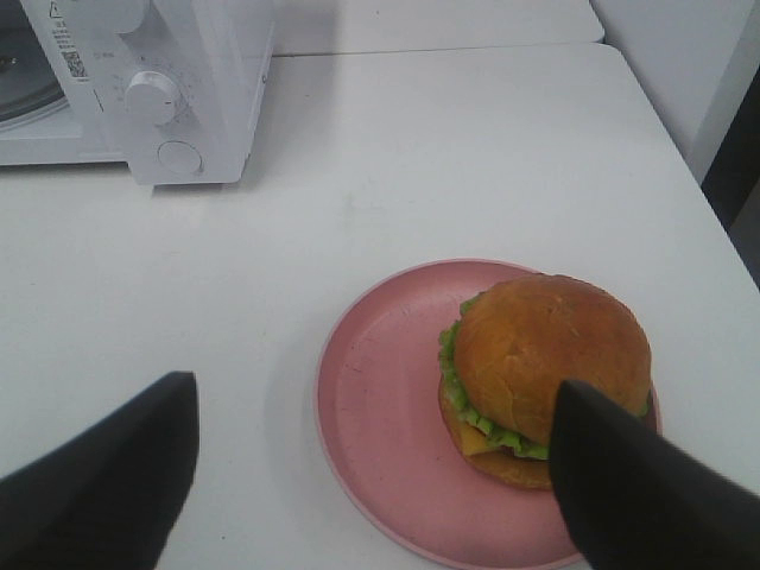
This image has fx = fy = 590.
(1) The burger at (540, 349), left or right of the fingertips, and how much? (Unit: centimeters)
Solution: The sideways correction needed to align the end effector with the burger at (540, 349) is 8.2 centimeters right.
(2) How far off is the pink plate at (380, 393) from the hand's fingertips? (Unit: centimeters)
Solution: The gap between the jaw tips and the pink plate at (380, 393) is about 26.5 centimeters.
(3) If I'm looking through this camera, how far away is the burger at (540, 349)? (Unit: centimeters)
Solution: The picture puts the burger at (540, 349) at a depth of 29.3 centimeters.
